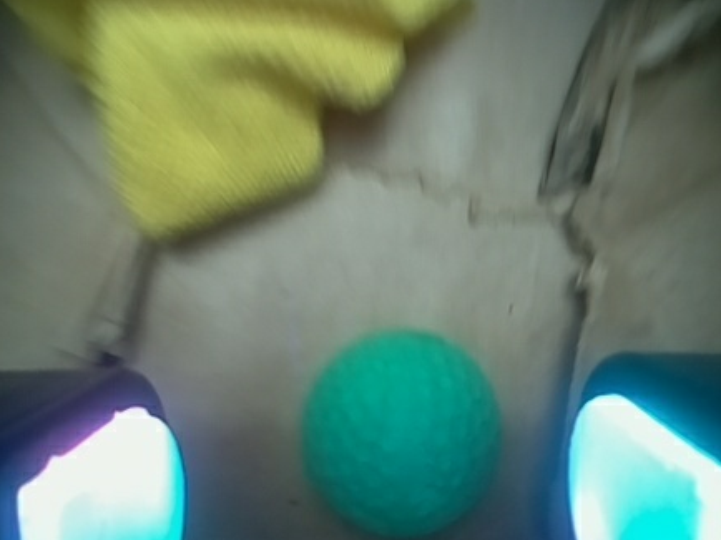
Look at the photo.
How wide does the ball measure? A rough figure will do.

4 cm

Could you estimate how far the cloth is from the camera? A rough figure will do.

10 cm

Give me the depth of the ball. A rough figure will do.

10 cm

